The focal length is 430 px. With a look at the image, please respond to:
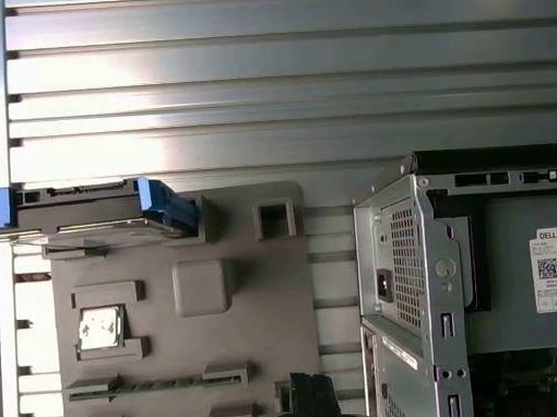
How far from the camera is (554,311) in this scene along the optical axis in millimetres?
214

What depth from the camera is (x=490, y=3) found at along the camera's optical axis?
0.40 m

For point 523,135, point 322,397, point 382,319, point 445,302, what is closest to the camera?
point 322,397

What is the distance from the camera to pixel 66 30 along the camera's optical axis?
39.2cm

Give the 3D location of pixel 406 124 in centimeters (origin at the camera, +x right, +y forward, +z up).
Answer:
(11.4, 38.5, 7.4)

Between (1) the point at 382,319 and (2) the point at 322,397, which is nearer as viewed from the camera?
(2) the point at 322,397

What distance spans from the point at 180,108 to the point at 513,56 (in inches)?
11.92

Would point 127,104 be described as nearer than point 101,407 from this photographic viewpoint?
No

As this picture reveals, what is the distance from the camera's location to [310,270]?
1.218 feet

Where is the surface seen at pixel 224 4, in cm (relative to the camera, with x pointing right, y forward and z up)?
(-4.8, 39.5, 18.2)

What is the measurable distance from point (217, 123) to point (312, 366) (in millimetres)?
225

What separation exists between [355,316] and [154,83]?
0.885ft

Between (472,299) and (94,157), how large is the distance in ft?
1.06

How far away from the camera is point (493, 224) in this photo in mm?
218

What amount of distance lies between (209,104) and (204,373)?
0.750 feet

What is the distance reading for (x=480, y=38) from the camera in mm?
393

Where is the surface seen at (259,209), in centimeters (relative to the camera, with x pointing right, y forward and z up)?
(-1.5, 33.6, -0.1)

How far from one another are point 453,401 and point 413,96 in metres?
0.27

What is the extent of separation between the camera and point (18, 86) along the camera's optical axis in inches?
15.23

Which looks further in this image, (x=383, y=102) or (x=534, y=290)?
(x=383, y=102)

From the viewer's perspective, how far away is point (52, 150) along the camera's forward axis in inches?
15.02

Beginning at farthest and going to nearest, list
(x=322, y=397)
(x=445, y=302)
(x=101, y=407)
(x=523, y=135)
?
1. (x=523, y=135)
2. (x=101, y=407)
3. (x=445, y=302)
4. (x=322, y=397)

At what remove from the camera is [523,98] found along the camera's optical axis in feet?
1.27
